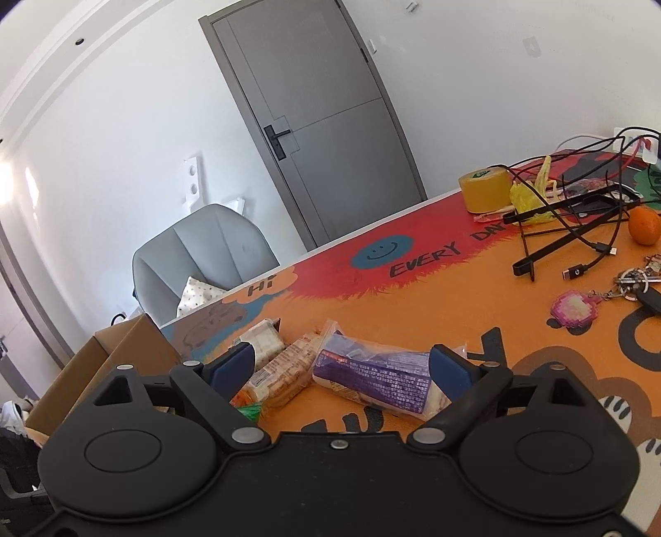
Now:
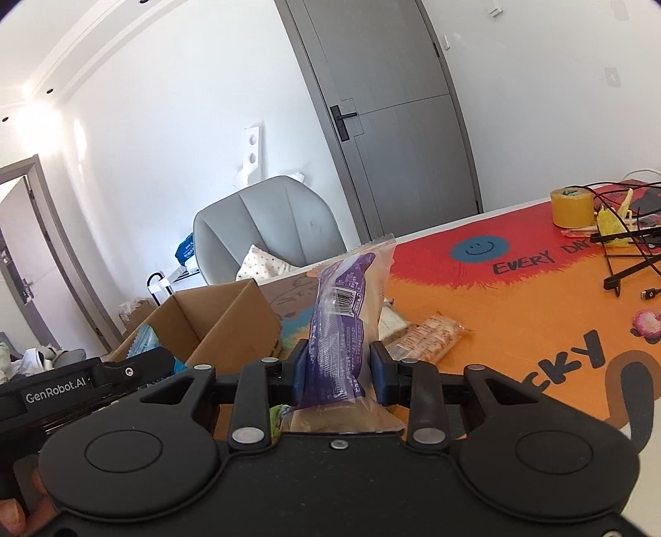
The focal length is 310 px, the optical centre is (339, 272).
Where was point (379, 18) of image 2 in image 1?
[305, 32]
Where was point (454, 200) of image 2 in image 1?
[400, 204]
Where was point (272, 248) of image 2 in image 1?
[210, 277]
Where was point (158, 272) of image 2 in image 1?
[120, 312]
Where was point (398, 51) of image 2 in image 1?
[326, 62]
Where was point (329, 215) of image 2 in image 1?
[260, 237]
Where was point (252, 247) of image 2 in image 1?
[189, 279]
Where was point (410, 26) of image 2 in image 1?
[336, 35]
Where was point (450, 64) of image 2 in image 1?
[379, 67]
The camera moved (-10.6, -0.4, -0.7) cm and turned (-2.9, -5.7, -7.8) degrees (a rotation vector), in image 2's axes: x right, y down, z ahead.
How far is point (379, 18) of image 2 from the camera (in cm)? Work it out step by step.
Same point in image 1: (305, 32)
Lens distortion: too large to triangulate
Estimated depth ≈ 139.8 cm
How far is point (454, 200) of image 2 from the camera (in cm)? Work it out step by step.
Same point in image 1: (400, 204)
Lens distortion: too large to triangulate
Estimated depth ≈ 190.9 cm
